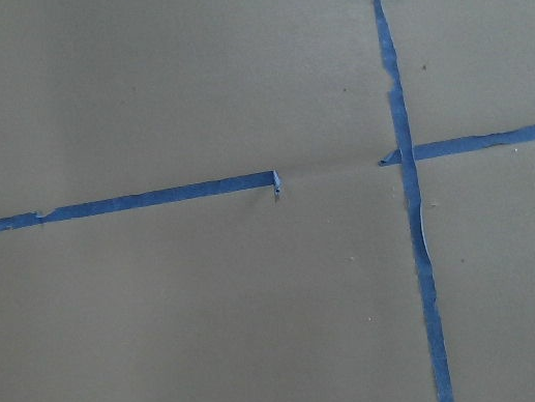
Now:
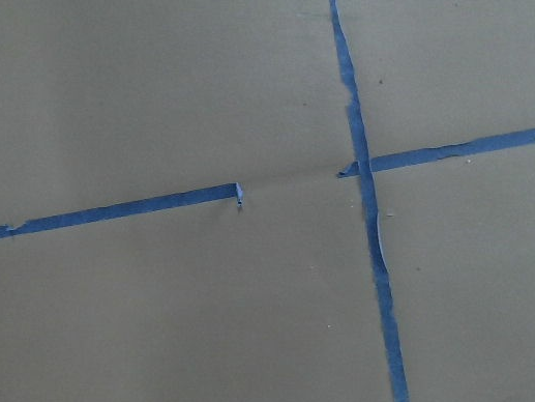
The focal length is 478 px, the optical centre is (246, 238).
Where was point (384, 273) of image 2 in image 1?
[427, 264]
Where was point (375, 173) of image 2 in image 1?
[418, 161]
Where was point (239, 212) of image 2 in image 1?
[276, 201]
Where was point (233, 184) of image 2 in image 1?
[270, 172]
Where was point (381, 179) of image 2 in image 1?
[424, 168]
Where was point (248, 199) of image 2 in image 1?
[286, 187]
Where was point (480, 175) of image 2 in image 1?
[528, 164]
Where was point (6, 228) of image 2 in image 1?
[35, 215]
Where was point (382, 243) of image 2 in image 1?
[425, 234]
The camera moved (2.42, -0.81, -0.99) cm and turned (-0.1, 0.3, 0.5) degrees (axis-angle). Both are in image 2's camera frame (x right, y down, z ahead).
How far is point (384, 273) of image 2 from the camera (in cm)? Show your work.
Same point in image 1: (427, 264)
Lens distortion: small
With the camera's turn undone = (427, 264) rotated by (0.1, -0.3, -0.5) degrees = (424, 262)
Disparity in x = 424 − 384 = 40 px
Pixels from centre = 424 − 246 = 178 px
Depth = (focal length × move right − pixels from centre × move ahead) ÷ disparity = (478 × 2.42 − 178 × (-0.99)) ÷ 40 = (1156.76 − (-176.22)) ÷ 40 = 1332.98 ÷ 40 = 33.3 cm
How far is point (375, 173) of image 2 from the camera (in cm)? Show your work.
Same point in image 1: (418, 161)
Lens distortion: small
With the camera's turn undone = (418, 161) rotated by (0.1, -0.3, -0.5) degrees = (415, 159)
Disparity in x = 415 − 375 = 40 px
Pixels from centre = 415 − 246 = 169 px
Depth = (focal length × move right − pixels from centre × move ahead) ÷ disparity = (478 × 2.42 − 169 × (-0.99)) ÷ 40 = (1156.76 − (-167.31)) ÷ 40 = 1324.07 ÷ 40 = 33.1 cm
